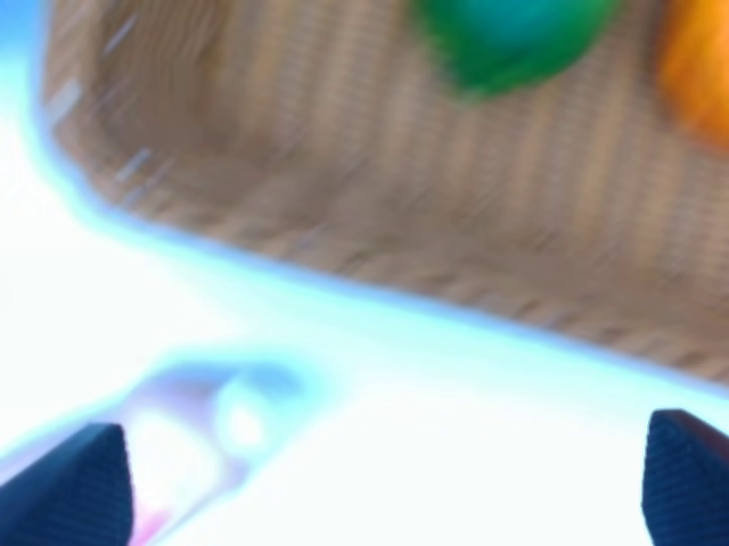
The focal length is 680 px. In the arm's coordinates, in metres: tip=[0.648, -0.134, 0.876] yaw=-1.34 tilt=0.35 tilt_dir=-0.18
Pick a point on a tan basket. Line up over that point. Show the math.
Tan basket: pixel (287, 130)
Where the gripper would land: (319, 333)
Gap right in the picture ≈ -0.011 m
Gap up in the picture ≈ 0.076 m
Picture right, in the arm's axes = (cos(yaw), sin(yaw)) = (cos(-1.34), sin(-1.34)) = (0.229, -0.973)
Picture up, in the arm's axes = (-sin(yaw), cos(yaw)) = (0.973, 0.229)
Move = gap right × picture right + gap up × picture up = -0.011 × (0.229, -0.973) + 0.076 × (0.973, 0.229) = (0.071, 0.028) m
Goal = tip + move = (0.648, -0.134) + (0.071, 0.028) = (0.719, -0.106) m
Length of the move = √(0.071² + 0.028²) = 0.076 m
Lined up before moving (within 0.02 m)? 0.076 ≥ 0.02, so no
